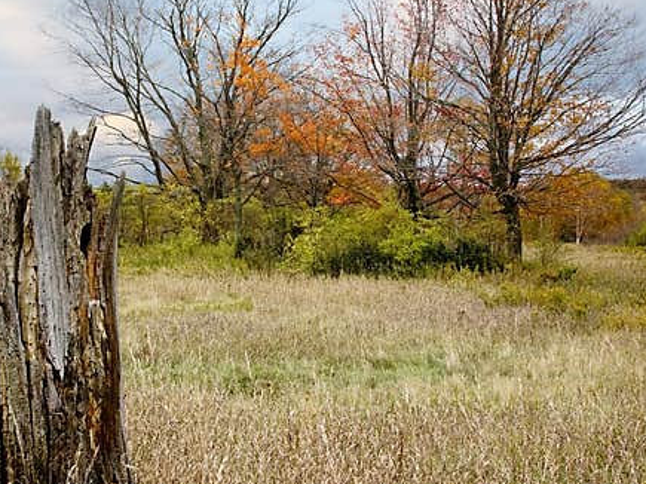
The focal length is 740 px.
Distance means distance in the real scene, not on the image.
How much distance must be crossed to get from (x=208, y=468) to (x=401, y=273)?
15.7 metres

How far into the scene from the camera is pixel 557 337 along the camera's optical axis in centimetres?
1027

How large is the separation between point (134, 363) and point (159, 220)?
22.6 metres

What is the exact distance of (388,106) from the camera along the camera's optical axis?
2300 centimetres

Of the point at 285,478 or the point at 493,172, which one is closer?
the point at 285,478

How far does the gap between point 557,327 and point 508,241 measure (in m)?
10.1

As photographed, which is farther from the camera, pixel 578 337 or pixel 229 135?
pixel 229 135

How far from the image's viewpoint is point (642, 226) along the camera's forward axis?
40.1m

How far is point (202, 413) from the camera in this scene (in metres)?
5.55

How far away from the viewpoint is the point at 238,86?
1192 inches

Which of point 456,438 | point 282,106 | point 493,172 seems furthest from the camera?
point 282,106

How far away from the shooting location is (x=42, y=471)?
275cm

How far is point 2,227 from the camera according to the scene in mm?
2722

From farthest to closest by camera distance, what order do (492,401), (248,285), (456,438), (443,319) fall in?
(248,285) > (443,319) > (492,401) > (456,438)

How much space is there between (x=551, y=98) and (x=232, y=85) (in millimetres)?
14188

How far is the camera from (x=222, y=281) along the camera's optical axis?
58.7 feet

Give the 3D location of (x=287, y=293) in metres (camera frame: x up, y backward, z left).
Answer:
(-1.04, -14.94, 0.75)

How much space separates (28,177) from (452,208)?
20.8 m

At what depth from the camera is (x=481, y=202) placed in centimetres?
2224

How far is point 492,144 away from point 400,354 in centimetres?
1259

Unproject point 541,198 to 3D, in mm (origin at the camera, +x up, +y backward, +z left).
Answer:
(1144, -20859, -5749)

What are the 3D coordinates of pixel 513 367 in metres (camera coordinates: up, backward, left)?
(-1.40, -8.45, -2.07)

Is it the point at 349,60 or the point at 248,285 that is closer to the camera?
the point at 248,285
